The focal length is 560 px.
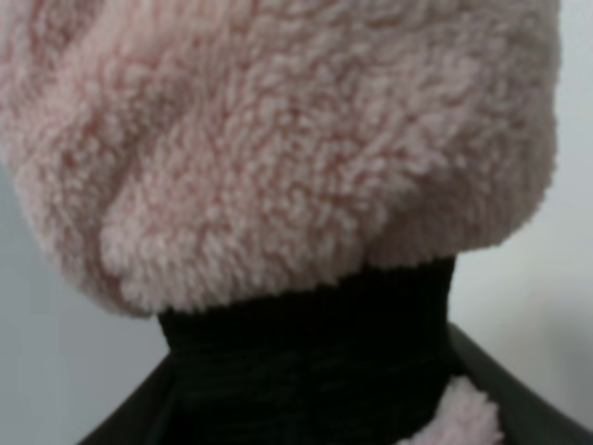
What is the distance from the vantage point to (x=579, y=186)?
19.8 centimetres

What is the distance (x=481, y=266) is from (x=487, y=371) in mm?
147

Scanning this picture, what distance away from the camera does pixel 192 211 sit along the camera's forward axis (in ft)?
0.228

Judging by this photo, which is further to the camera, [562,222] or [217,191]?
[562,222]

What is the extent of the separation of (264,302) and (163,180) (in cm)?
2.1

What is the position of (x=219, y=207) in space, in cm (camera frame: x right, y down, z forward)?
(-0.9, -0.1, 6.9)

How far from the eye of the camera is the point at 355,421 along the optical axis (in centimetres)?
7.9

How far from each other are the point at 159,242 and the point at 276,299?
0.017m

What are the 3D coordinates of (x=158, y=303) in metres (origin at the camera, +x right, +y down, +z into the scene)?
(-0.018, 0.011, 0.074)

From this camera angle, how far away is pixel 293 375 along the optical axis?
0.077m

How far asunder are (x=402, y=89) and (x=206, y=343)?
0.140 feet

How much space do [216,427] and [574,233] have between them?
0.524 feet

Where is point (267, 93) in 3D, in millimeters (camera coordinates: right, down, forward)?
(-3, -14, 64)

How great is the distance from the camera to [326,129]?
65mm

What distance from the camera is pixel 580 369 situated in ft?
0.612

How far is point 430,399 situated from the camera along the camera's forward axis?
8.1 centimetres

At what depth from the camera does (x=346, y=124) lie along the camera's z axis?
0.065 meters

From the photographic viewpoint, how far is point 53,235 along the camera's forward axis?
76 millimetres

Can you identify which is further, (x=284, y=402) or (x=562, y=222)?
(x=562, y=222)

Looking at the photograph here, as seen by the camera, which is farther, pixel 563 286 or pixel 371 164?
pixel 563 286

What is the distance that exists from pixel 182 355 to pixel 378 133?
0.042 metres
